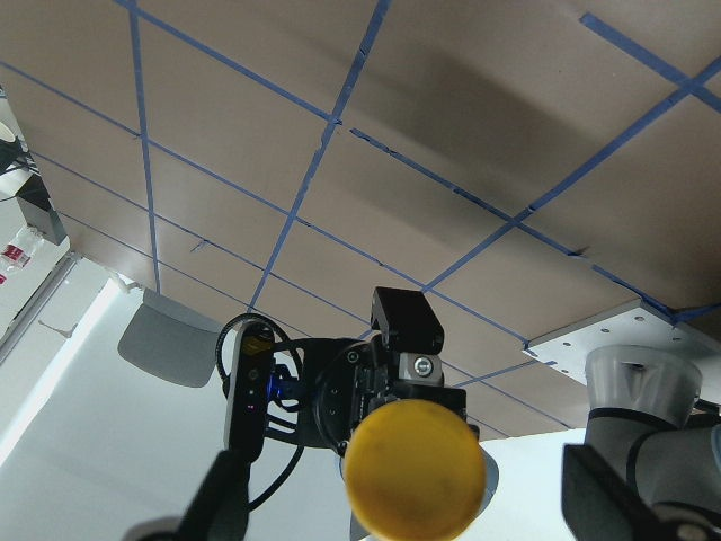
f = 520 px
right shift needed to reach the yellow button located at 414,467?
Yes
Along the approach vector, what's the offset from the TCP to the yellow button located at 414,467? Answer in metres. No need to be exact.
Looking down the gripper's axis, the fingertips are behind the yellow button located at 414,467 by 0.08 m.
